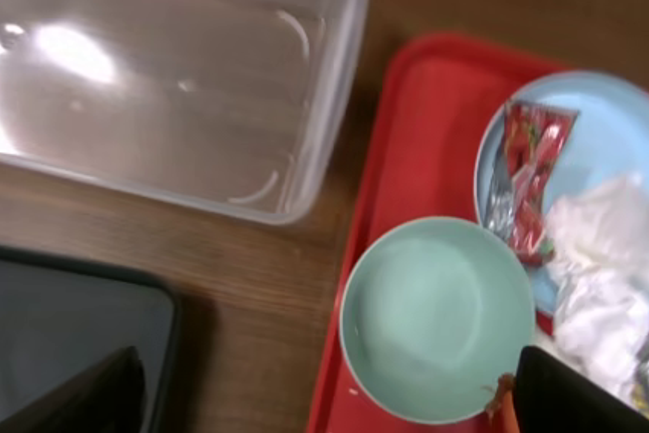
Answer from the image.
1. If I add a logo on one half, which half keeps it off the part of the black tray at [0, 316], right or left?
right
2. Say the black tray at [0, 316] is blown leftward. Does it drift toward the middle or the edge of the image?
the edge
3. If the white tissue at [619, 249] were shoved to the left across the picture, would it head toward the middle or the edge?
the middle
